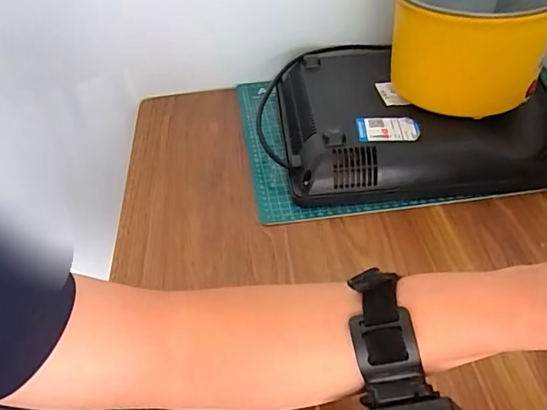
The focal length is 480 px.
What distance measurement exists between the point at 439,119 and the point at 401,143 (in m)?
0.060

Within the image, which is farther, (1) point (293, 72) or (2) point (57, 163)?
(2) point (57, 163)

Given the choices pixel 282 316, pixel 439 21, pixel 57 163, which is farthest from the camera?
pixel 57 163

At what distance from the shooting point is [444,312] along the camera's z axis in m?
0.281

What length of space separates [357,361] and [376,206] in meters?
0.251

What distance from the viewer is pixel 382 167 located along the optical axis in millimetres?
537

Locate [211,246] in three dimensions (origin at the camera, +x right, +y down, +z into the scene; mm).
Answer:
(-65, 42, 499)

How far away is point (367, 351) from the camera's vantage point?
0.290 m

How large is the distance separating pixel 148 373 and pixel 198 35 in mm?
505

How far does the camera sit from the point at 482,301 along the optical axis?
10.73 inches

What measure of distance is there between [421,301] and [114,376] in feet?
0.631

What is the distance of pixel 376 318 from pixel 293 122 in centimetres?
40.1

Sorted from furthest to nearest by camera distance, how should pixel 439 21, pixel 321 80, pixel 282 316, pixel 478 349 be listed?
pixel 321 80
pixel 439 21
pixel 282 316
pixel 478 349

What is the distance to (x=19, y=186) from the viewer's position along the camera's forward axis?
80.5cm

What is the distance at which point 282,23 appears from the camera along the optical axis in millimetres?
646

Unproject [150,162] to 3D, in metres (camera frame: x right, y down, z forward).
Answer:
(-0.156, -0.054, 0.598)

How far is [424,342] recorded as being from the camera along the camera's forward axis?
0.933 ft

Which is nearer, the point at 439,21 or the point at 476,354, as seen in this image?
the point at 476,354

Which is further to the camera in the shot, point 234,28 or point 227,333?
point 234,28

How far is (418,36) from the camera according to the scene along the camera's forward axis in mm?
496

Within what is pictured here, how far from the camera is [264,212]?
1.735ft

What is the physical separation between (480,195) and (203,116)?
376mm

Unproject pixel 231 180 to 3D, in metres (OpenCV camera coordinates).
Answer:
(-0.050, -0.030, 0.567)
